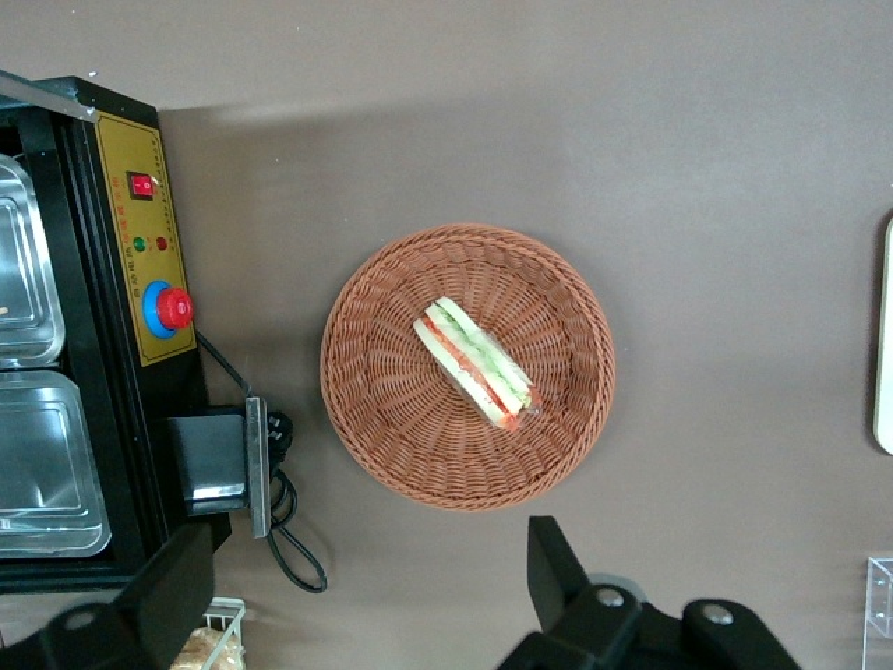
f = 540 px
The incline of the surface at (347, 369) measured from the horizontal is 57°.
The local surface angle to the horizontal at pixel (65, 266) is 2°.
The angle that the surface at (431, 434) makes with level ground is 1°.
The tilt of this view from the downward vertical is 11°.
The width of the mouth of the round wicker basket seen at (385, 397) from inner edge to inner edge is 27.3 cm.
